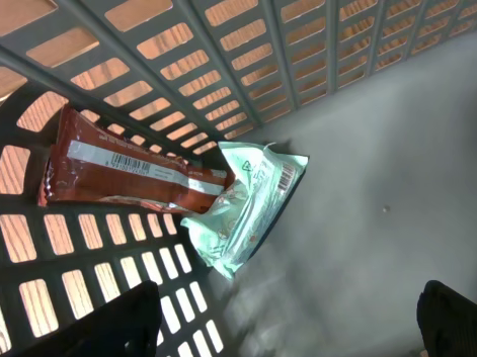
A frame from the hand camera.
Question: If the teal packet @ column 228, row 231 tows the red snack bar behind it, which way is the pair heading in the image, left or right?
Answer: right

Question: To widen the gap between the teal packet @ column 228, row 231 and the red snack bar, which way in the picture should the teal packet @ column 228, row 231 be slid, left or right?
Answer: right

